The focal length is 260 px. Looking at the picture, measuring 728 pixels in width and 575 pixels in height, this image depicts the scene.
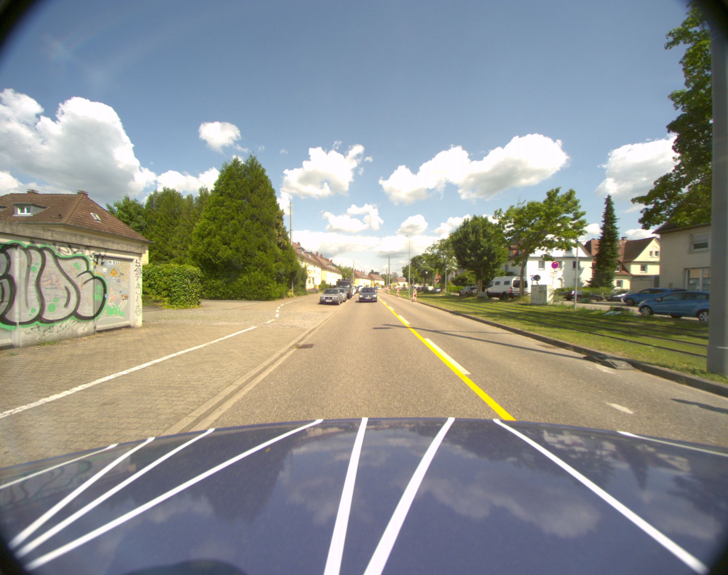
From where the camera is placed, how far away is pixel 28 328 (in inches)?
220

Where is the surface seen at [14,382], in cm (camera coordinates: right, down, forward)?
(-572, 150, 416)

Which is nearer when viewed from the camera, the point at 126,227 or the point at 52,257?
the point at 52,257

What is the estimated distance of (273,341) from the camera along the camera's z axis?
7.80 metres

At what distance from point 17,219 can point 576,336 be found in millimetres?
40709

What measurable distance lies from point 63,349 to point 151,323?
471 centimetres

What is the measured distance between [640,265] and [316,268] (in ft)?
200

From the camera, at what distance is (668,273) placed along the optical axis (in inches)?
882

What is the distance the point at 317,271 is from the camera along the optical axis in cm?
5730

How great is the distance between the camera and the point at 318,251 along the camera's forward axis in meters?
74.7

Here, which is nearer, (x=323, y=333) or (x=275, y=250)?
(x=323, y=333)

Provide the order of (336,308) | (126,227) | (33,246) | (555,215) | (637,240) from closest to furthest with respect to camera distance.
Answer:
(33,246)
(336,308)
(555,215)
(126,227)
(637,240)

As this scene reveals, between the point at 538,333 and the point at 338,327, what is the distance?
730 centimetres

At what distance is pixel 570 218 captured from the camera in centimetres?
2112

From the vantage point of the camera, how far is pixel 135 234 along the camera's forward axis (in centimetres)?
2923

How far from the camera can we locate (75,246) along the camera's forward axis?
6.48 meters

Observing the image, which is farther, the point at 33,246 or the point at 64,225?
the point at 64,225

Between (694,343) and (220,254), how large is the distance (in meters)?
27.1

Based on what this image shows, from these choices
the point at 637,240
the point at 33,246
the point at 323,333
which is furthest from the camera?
the point at 637,240

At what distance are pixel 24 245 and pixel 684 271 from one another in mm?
37474

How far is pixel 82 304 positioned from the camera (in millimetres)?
6702

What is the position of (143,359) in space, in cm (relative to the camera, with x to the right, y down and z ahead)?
(-488, 151, 564)

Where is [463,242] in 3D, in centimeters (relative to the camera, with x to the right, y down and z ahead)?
(1383, -673, 3592)
